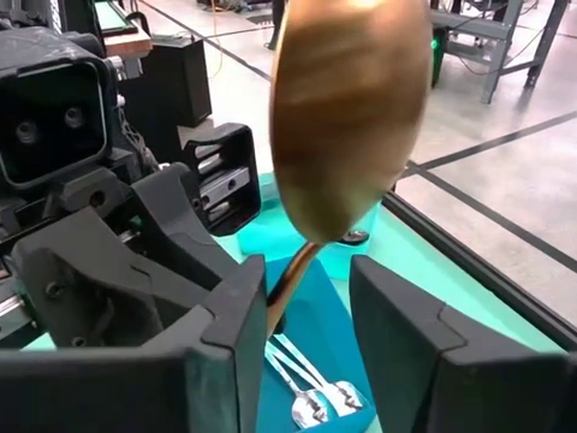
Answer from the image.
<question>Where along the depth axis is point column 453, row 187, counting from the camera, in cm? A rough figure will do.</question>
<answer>237 cm</answer>
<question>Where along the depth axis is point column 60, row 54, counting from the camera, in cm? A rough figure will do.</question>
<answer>14 cm</answer>
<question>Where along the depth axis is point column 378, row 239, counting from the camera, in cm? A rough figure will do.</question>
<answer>58 cm</answer>
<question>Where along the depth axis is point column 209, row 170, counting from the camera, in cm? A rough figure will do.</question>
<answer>20 cm</answer>
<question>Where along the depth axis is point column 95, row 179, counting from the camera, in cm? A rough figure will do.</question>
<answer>14 cm</answer>
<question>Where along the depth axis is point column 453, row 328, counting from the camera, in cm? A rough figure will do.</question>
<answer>7 cm</answer>
